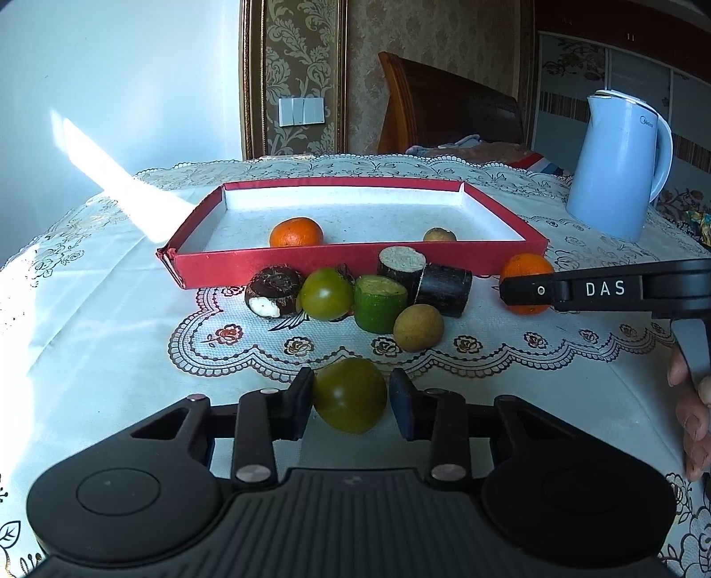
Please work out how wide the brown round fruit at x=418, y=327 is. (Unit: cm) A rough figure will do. 3 cm
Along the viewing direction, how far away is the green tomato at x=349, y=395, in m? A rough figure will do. 0.13 m
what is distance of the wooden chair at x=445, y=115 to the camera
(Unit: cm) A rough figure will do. 136 cm
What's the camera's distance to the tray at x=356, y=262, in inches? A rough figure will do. 9 in
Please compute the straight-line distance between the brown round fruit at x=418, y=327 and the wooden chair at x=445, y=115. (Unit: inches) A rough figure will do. 60 in
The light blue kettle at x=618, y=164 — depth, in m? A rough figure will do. 0.35 m
